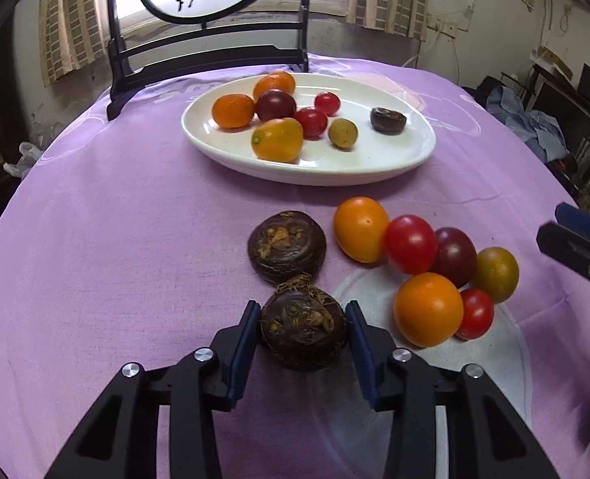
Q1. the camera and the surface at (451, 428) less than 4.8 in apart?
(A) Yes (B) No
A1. A

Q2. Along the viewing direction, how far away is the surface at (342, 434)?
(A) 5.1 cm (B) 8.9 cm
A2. B

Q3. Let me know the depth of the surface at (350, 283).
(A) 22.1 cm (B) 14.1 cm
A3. B

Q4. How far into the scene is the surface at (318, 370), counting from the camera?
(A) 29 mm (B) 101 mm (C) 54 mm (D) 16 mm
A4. B

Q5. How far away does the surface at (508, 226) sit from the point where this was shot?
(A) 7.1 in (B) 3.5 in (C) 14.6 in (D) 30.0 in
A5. A

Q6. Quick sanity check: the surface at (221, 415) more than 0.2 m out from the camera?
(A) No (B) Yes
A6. A

